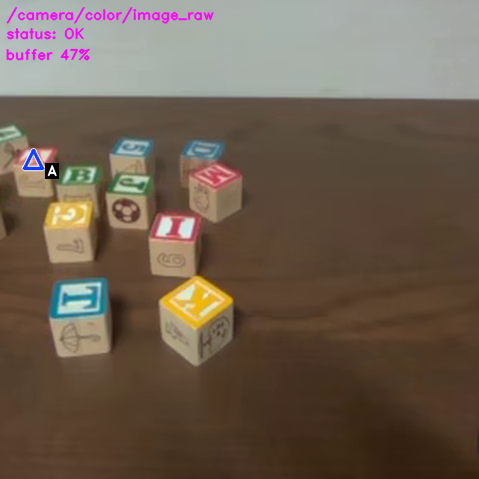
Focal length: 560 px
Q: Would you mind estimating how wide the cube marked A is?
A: 34mm
